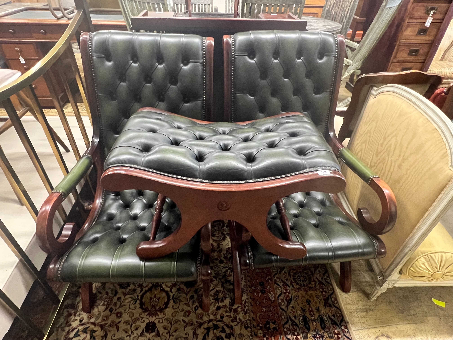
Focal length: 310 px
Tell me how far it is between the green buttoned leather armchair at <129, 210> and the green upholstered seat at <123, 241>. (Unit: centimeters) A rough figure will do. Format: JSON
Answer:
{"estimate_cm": 14}
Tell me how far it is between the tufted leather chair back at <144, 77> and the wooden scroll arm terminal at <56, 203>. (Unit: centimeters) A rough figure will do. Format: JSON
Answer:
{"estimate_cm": 54}
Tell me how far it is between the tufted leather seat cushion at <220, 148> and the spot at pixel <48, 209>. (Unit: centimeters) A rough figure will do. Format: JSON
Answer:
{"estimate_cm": 53}
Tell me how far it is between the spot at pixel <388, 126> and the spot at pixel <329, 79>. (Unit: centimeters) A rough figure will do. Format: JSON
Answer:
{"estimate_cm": 28}
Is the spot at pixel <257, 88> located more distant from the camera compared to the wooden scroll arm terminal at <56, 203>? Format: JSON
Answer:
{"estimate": true}
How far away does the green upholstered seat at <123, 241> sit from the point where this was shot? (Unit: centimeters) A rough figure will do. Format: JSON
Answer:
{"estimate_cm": 101}
